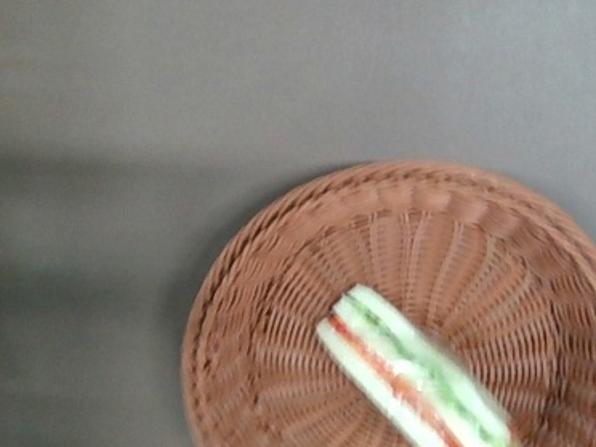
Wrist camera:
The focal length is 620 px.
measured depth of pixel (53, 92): 0.432 meters
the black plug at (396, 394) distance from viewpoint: black plug not visible
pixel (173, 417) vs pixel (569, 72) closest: pixel (569, 72)
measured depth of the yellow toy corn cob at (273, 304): can't see any yellow toy corn cob
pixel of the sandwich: (417, 386)
